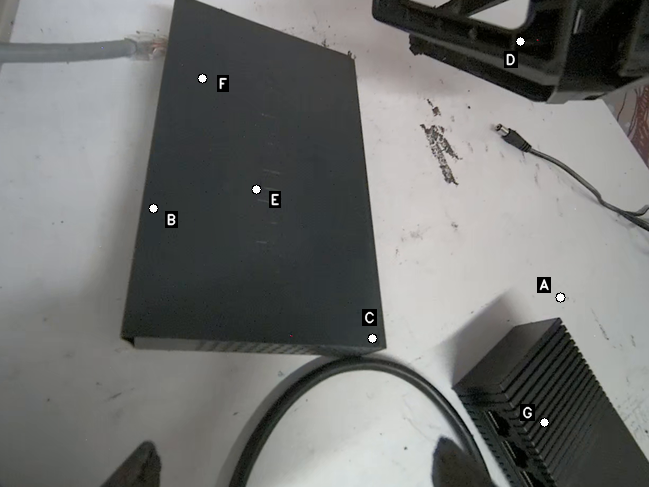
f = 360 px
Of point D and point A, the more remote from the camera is point A.
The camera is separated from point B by 0.130 metres.
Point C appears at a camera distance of 0.153 metres.
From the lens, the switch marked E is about 0.154 metres away.
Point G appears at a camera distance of 0.173 metres.
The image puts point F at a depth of 0.163 metres.
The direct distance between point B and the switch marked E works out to 0.043 metres.
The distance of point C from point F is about 0.134 metres.
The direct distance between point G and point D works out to 0.153 metres.
